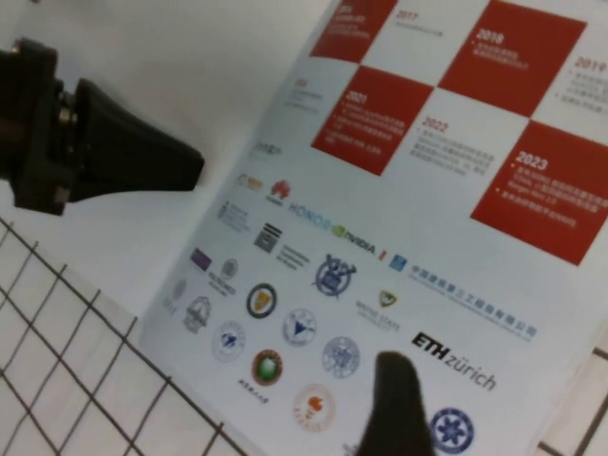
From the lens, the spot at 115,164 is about 29.9 centimetres away.
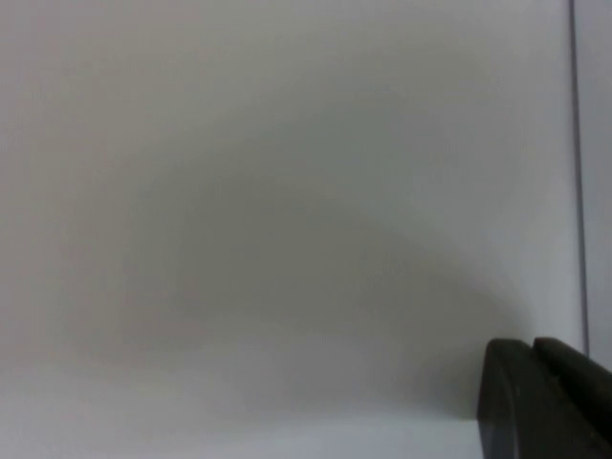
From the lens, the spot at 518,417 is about 8.3 centimetres away.
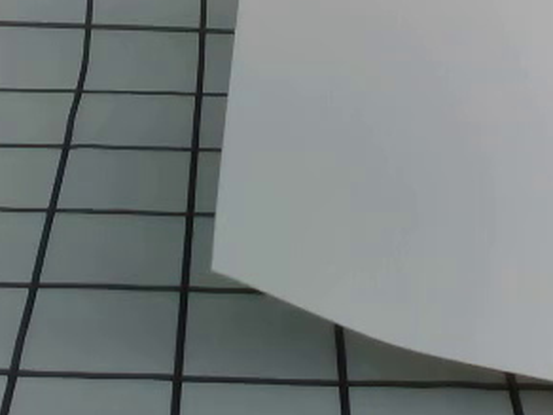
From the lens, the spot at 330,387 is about 33.8 centimetres away.
